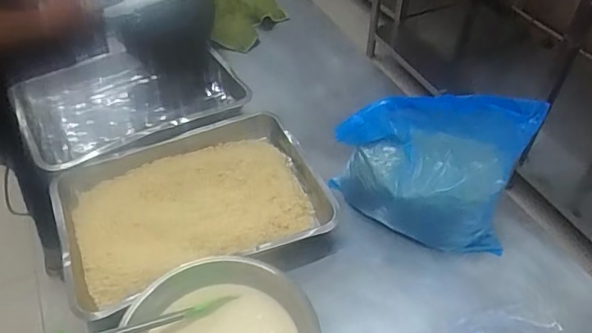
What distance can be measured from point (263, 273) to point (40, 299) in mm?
1256

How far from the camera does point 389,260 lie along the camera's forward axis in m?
0.76

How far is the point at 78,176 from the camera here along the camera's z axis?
2.638 feet

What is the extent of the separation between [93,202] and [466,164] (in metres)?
0.56

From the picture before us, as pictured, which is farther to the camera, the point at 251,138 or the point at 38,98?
the point at 38,98

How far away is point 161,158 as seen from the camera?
2.757 feet

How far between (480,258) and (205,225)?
0.41m

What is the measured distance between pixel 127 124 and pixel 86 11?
31.6cm

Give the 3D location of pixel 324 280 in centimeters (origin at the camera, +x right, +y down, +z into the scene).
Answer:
(4.1, 16.7, 72.9)

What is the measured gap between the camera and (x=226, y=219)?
29.55 inches

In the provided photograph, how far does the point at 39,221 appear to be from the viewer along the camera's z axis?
4.324ft

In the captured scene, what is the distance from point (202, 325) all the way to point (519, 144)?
18.05 inches

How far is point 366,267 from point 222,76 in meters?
0.49

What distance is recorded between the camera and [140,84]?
3.378 ft

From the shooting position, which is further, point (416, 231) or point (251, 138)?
point (251, 138)

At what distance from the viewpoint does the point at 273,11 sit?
118.9 cm

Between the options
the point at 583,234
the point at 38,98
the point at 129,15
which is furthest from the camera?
the point at 583,234

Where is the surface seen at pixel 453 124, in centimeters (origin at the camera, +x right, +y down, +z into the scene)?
(21.1, -5.6, 66.7)

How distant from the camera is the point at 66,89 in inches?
38.85

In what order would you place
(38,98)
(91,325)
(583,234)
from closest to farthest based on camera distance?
(91,325), (38,98), (583,234)

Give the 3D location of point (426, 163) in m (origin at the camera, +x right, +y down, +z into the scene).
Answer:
(0.183, -0.004, 0.699)

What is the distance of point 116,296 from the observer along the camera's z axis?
66.7 centimetres

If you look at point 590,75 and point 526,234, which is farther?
point 590,75
